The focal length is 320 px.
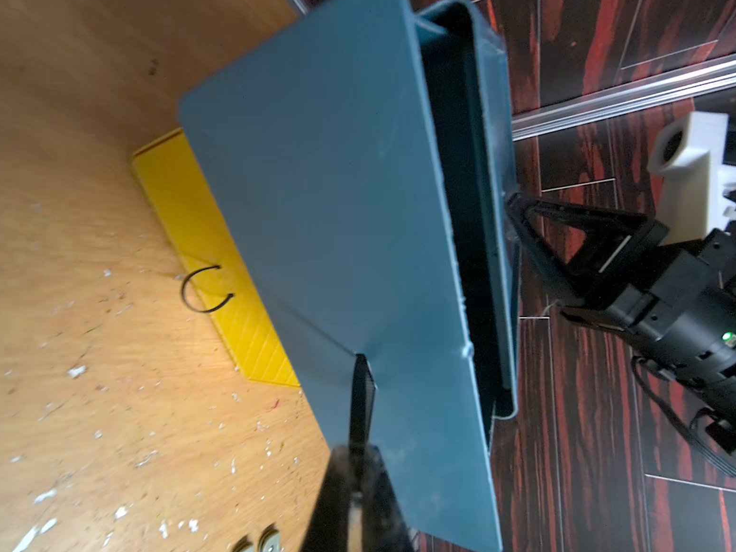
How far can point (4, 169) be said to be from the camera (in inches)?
6.19

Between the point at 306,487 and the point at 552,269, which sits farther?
the point at 306,487

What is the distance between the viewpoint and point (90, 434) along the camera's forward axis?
184 millimetres

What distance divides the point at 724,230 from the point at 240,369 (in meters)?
0.356

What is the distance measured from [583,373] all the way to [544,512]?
0.777ft

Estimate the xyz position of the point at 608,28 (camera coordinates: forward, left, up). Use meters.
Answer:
(0.470, -0.332, 0.322)

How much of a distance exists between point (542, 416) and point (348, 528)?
633 mm

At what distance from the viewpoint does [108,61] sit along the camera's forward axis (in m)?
0.204

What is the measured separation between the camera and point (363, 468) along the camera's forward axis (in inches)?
3.25

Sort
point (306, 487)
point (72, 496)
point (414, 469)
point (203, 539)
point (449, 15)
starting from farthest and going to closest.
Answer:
point (306, 487), point (203, 539), point (72, 496), point (414, 469), point (449, 15)

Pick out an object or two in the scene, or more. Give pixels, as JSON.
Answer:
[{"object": "black ring handle", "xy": [205, 290]}, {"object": "blue drawer", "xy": [326, 239]}]

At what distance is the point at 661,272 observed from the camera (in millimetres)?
188

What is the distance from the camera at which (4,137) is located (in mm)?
158

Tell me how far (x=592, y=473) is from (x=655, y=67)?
0.618m

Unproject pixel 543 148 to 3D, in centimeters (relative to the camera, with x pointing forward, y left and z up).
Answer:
(65.1, -33.9, 23.4)

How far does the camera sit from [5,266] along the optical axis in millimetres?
156

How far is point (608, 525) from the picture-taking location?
0.529m

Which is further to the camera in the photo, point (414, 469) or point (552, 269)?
point (552, 269)
